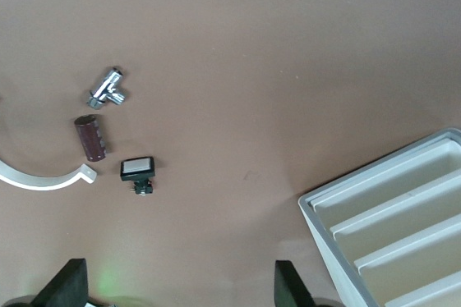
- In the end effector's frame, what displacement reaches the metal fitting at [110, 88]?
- 10.6 cm to the left, 13.0 cm up, 25.5 cm forward.
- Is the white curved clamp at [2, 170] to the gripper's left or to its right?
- Left.
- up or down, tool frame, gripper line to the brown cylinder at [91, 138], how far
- 6.5 cm up.
